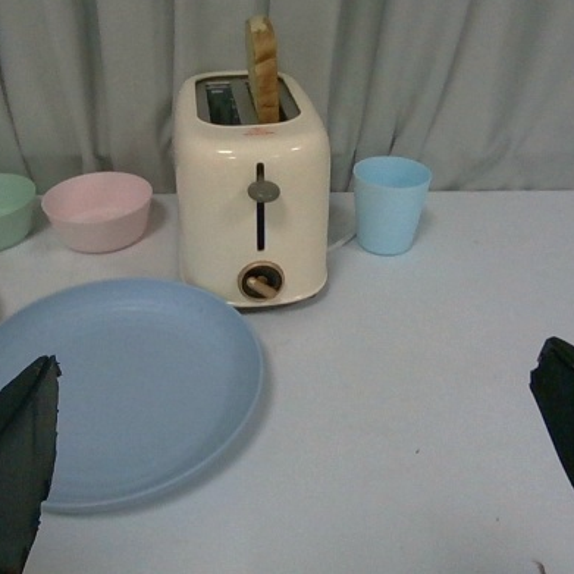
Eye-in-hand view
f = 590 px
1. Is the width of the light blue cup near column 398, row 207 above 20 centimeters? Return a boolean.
false
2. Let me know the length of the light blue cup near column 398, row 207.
10.4 centimeters
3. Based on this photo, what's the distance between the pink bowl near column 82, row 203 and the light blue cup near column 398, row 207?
35.0 centimeters
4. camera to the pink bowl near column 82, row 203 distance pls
67.5 centimeters
